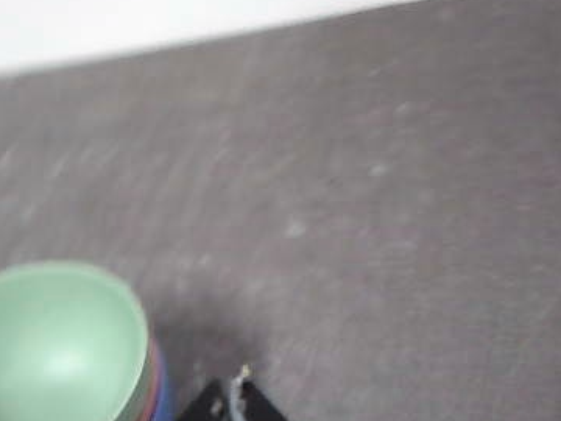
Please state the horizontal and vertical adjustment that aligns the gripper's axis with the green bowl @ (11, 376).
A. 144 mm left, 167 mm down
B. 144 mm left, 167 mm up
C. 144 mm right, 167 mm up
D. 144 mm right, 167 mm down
A.
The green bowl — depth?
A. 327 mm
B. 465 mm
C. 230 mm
B.
